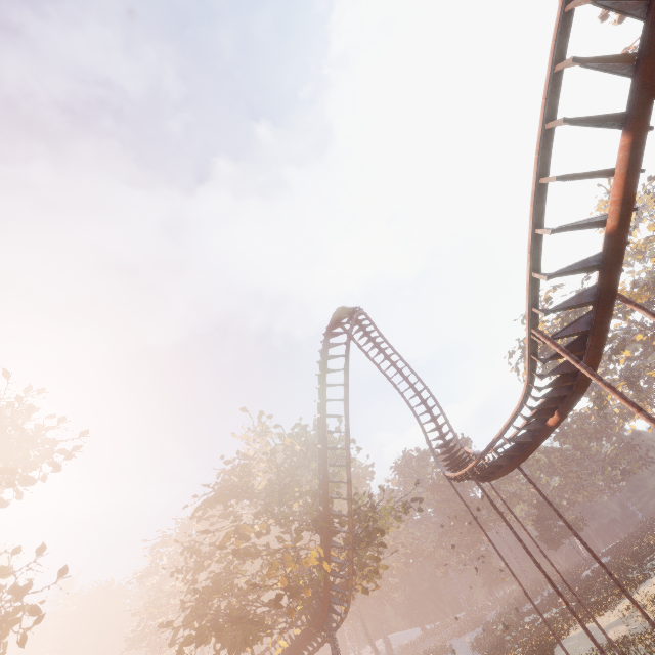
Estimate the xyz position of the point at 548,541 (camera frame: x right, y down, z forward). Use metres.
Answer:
(31.46, 30.59, 46.72)

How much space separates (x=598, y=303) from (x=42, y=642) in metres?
111

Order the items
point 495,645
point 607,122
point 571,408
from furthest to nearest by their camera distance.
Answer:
point 495,645 > point 571,408 > point 607,122

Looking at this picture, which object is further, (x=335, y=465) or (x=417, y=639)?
(x=417, y=639)

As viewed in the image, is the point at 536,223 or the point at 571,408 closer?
the point at 536,223

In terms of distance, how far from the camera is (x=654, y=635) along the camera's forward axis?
56.2 feet

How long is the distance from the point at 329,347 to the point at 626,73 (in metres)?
17.0

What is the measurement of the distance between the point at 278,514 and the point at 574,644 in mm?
22136

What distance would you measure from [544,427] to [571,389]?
2.69 m

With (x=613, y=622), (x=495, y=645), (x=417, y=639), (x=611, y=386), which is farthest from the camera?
(x=417, y=639)

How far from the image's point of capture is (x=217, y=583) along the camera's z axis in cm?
2098

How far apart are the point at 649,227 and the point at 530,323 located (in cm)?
5155

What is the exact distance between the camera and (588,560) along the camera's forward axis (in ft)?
156

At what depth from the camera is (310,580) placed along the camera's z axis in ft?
60.5

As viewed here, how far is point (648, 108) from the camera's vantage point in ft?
18.4

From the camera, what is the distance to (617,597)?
81.4ft

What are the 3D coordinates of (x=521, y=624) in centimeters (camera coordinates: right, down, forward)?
(2045, 3135, 3453)

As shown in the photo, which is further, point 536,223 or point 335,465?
point 335,465

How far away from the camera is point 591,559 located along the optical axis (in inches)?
1912

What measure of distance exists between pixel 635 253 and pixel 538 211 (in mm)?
46671

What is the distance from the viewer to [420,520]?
240 feet

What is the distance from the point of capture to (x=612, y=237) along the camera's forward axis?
6398 mm

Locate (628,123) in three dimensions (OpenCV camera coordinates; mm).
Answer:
(5317, -3602, 5777)
